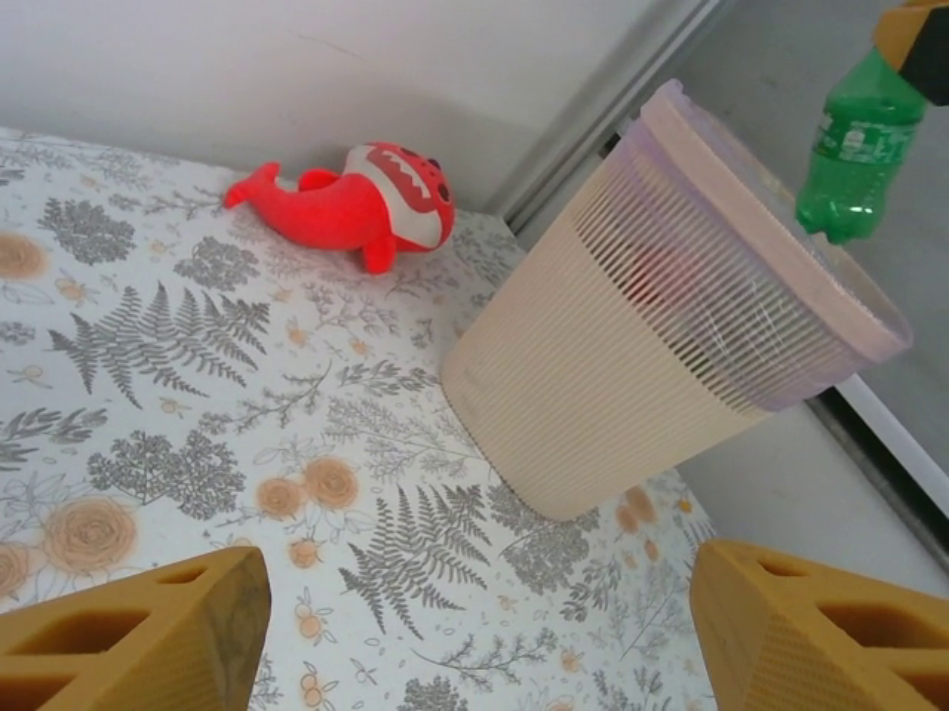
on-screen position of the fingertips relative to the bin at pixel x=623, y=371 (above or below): below
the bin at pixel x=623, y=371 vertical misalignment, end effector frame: down by 4.6 in
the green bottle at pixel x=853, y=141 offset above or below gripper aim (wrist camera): up by 1.4 in
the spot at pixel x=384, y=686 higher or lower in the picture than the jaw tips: lower
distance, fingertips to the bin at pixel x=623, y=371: 13.5 in
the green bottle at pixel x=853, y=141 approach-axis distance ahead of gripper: 14.1 in
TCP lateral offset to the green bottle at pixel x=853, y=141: right by 10.3 in
